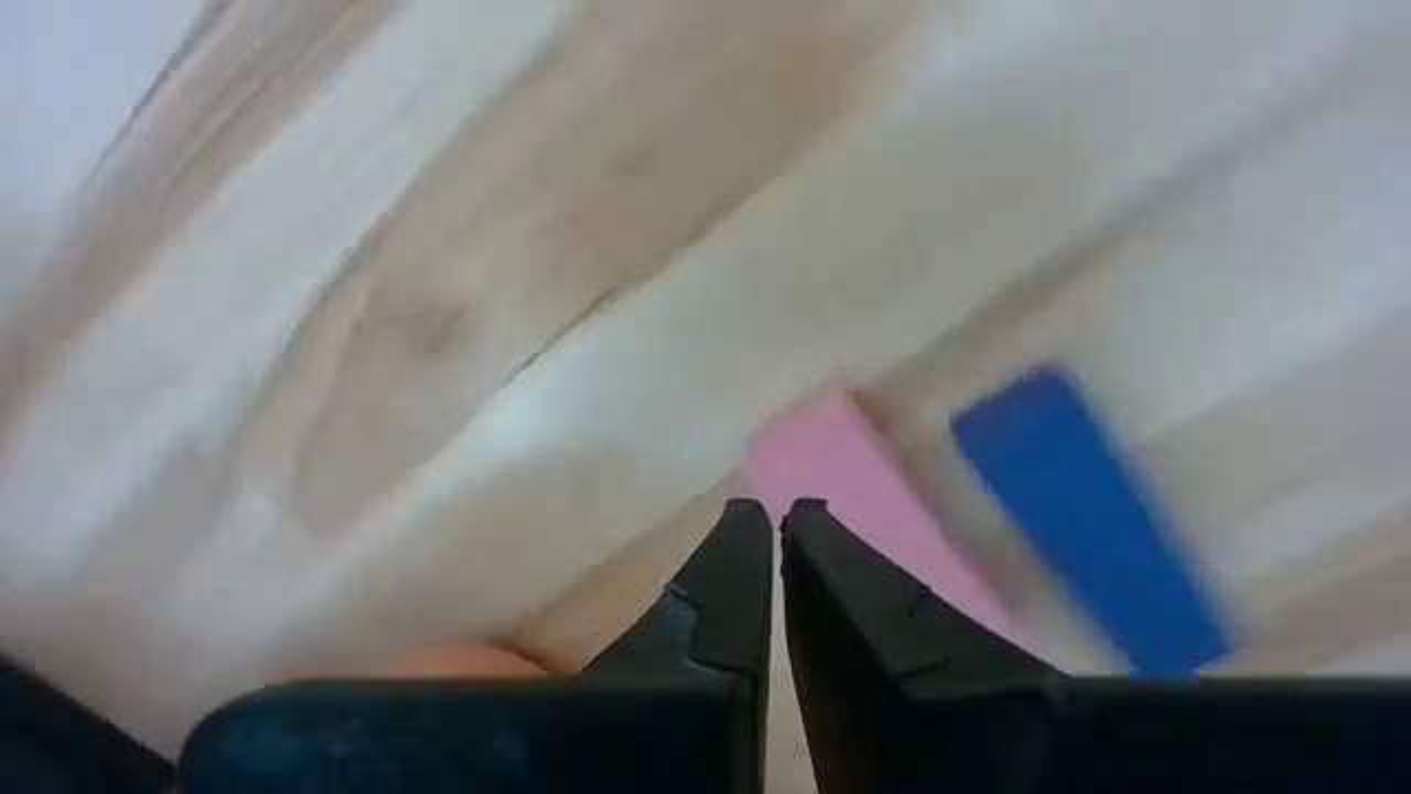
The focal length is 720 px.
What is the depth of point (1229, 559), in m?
0.15
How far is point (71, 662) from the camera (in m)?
0.20
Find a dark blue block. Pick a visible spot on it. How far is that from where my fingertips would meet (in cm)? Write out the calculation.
Where the fingertips would meet: pixel (778, 528), depth ≈ 11.0 cm
Dark blue block: pixel (1037, 448), depth ≈ 13.7 cm
Forward = object depth - fingertip depth = 13.7 - 11.0 = 2.7 cm
Right of the fingertips ≈ 5.3 cm
Down from the fingertips ≈ -1.0 cm
Distance = √(forward² + right² + down²) = √(2.7² + 5.3² + (-1.0)²) = 6.0 cm
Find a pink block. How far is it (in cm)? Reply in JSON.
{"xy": [821, 455], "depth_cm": 14.6}
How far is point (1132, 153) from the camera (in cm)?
12.0
